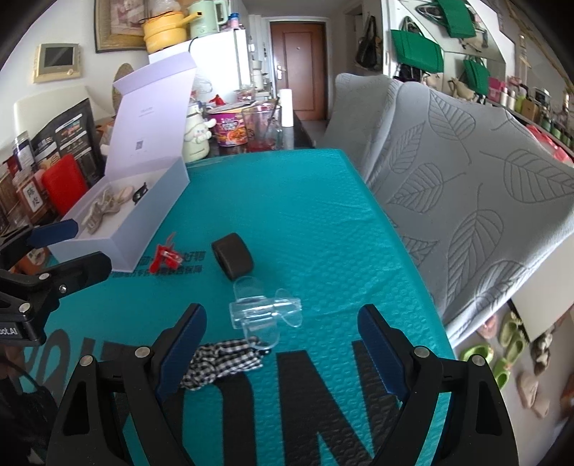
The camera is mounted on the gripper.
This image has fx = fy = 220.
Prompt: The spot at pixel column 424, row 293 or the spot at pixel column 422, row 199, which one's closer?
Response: The spot at pixel column 424, row 293 is closer to the camera.

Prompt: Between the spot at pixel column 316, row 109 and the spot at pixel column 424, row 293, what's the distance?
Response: I get 4.027m.

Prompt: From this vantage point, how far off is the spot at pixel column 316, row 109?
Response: The camera is 3.349m from the spot at pixel column 316, row 109.

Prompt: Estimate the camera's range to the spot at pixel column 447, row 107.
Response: 0.273m from the camera.

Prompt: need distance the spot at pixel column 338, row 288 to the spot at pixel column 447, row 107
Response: My estimate is 0.413m.

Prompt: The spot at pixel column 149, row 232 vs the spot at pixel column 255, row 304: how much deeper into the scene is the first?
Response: Depth difference is 0.094m.

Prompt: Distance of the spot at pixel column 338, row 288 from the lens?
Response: 0.198m from the camera.

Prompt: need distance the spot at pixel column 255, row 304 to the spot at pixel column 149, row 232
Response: Straight line: 0.200m.

